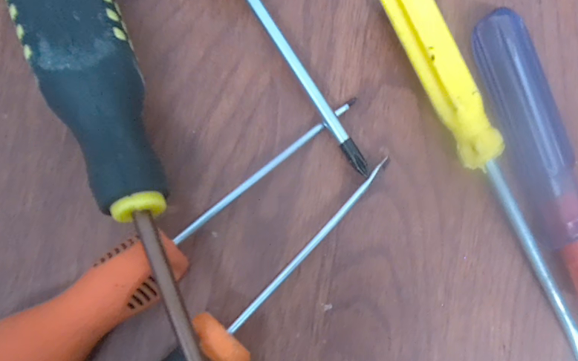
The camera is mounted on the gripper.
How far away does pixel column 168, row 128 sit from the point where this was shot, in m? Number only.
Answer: 0.176
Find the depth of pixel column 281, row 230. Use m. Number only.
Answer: 0.168
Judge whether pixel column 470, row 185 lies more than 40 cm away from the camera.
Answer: no
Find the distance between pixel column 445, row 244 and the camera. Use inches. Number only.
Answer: 6.5
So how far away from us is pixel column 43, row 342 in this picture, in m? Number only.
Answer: 0.144
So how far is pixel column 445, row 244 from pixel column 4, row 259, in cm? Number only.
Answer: 13.2
